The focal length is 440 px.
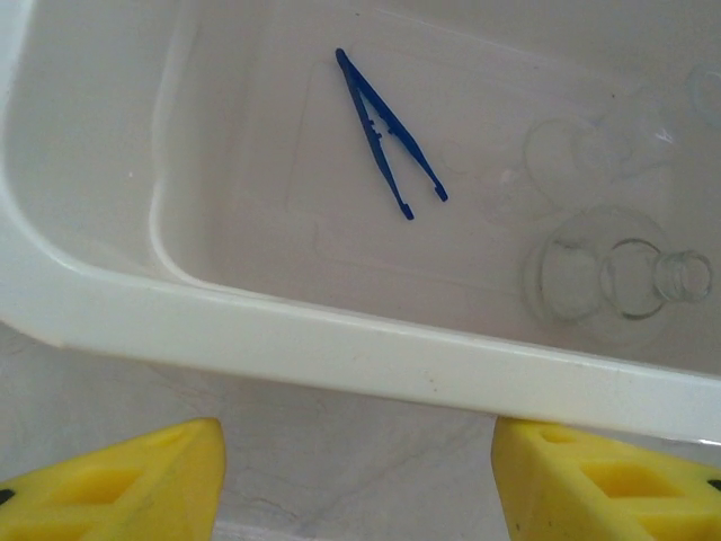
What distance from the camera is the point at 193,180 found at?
0.229 metres

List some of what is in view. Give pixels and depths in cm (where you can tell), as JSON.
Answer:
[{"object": "clear round flask", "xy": [614, 276]}, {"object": "dark-blue tweezers", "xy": [393, 129], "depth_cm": 26.3}]

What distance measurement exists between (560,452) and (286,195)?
0.206 metres

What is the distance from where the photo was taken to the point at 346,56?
264 millimetres

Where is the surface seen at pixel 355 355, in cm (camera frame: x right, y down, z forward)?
(0.0, 1.4, 7.4)

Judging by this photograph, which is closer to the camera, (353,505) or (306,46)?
(353,505)

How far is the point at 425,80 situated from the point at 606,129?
127 millimetres

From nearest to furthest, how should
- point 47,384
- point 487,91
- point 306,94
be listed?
point 47,384
point 306,94
point 487,91

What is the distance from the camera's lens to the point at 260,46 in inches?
10.17

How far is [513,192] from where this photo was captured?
278 mm

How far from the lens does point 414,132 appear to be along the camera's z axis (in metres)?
0.270

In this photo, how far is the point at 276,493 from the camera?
9.07 inches

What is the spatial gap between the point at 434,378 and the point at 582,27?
30.9 cm

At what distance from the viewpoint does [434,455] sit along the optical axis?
24.8 centimetres

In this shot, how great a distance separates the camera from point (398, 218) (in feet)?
0.858

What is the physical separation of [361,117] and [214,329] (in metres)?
0.219

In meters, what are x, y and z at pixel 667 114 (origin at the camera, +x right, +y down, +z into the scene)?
(0.215, -0.108, 0.300)

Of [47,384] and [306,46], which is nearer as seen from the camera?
[47,384]
